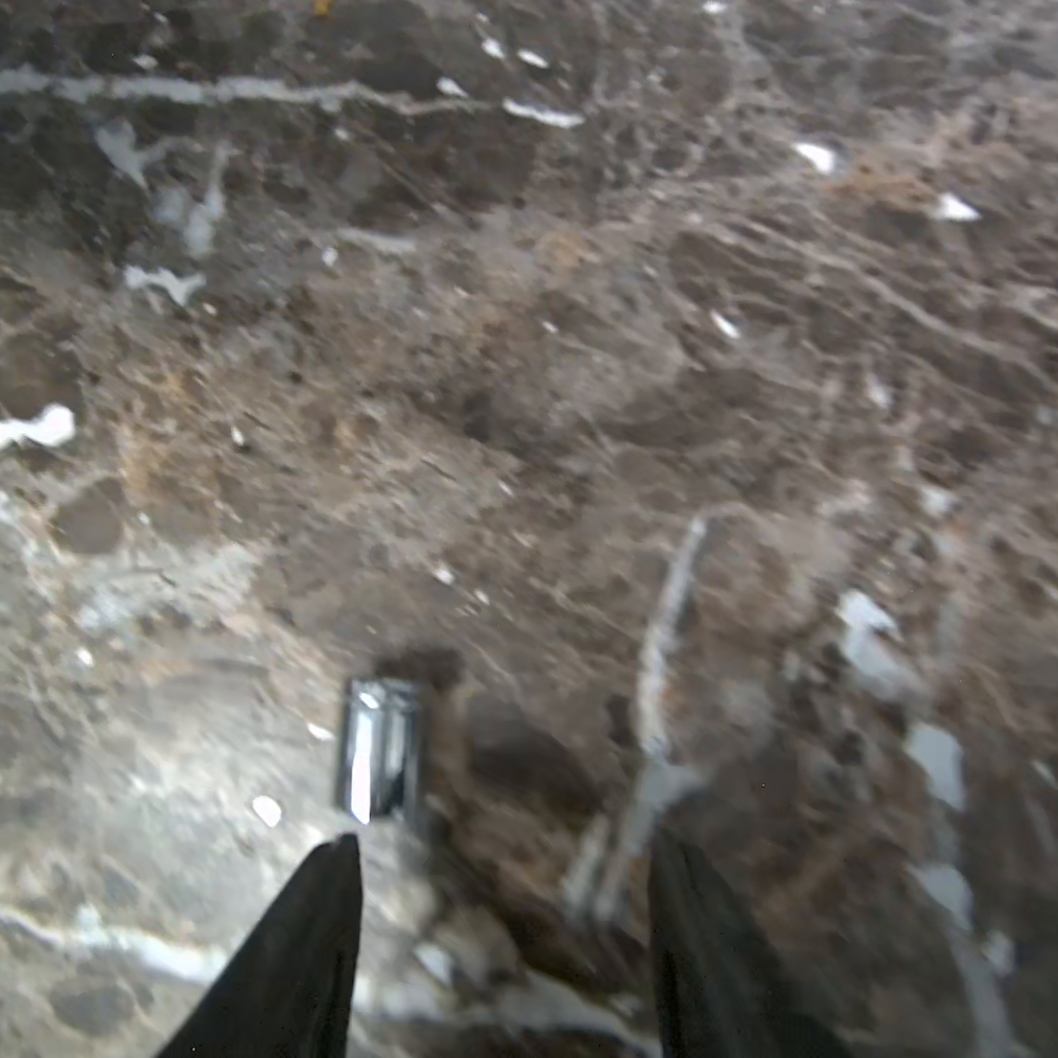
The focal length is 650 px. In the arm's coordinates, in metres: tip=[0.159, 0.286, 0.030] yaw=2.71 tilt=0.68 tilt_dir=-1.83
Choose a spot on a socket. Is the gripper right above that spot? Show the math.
Socket: at (381, 749)
Where the gripper would land: (516, 824)
Gap right in the image ≈ -0.021 m
Gap up in the image ≈ 0.014 m
Image right, in the arm's axes = (cos(yaw), sin(yaw)) = (cos(2.71), sin(2.71)) = (-0.908, 0.418)
Image up, in the arm's axes = (-sin(yaw), cos(yaw)) = (-0.418, -0.908)
Move = gap right * image right + gap up * image up = -0.021 * (-0.908, 0.418) + 0.014 * (-0.418, -0.908) = (0.013, -0.021) m
New position = tip + move = (0.159, 0.286) + (0.013, -0.021) = (0.172, 0.265) m
Length of the move = sqrt(0.013^2 + (-0.021)^2) = 0.025 m
Lined up (within 0.02 m)? 0.025 >= 0.02, so no
